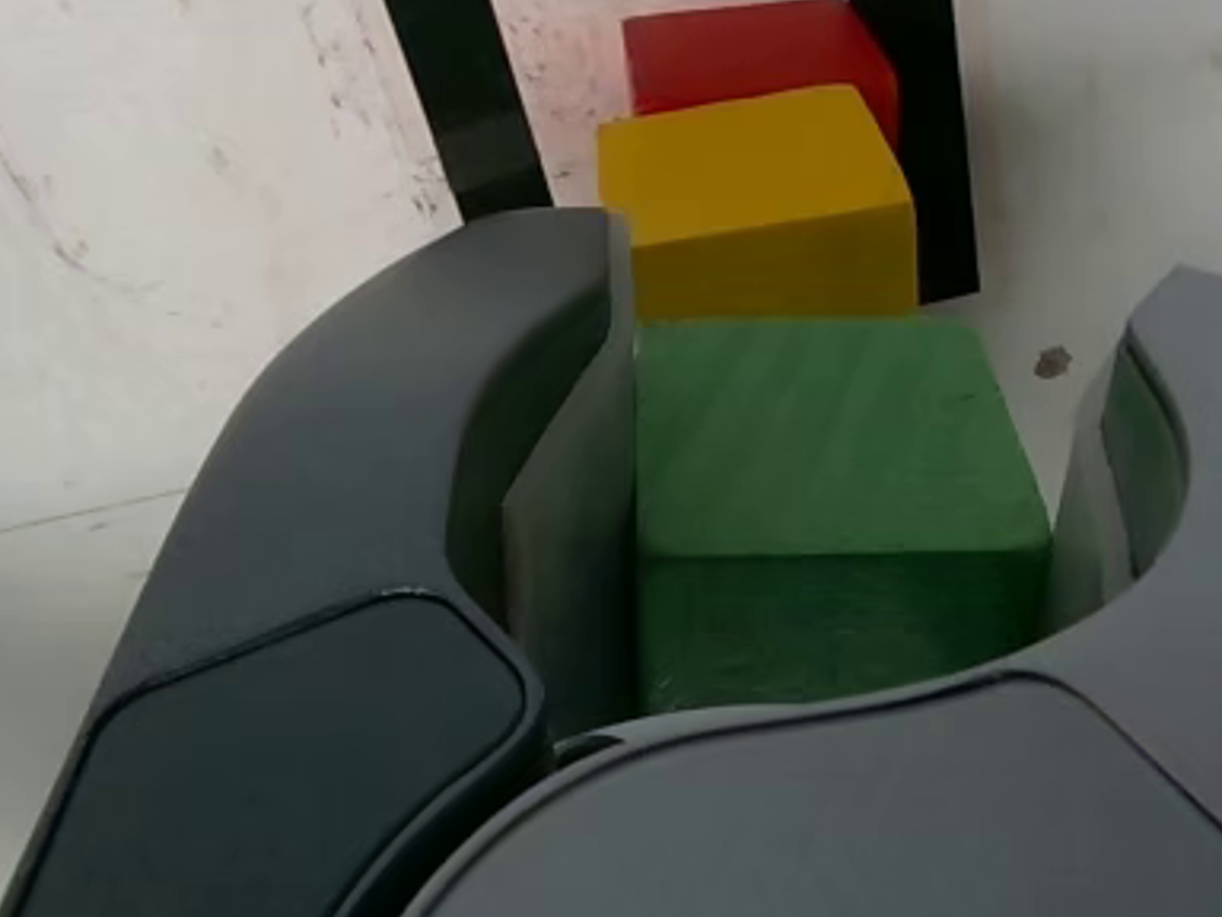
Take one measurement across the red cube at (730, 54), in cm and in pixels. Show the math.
True size ≈ 4.8 cm
Edge pixels: (625, 40), (893, 77)
Size in pixels = sqrt((893 - 625)^2 + (77 - 40)^2) = 271 px
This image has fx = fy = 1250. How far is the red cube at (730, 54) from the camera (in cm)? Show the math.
Depth = focal length * true size / size in pixels = 1250 * 4.8 / 271 = 22.1 cm
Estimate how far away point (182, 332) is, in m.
0.257
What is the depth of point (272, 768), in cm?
6.8
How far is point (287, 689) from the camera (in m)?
0.072
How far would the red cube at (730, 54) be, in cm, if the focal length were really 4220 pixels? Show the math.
Depth = focal length * true size / size in pixels = 4220 * 4.8 / 271 = 74.7 cm
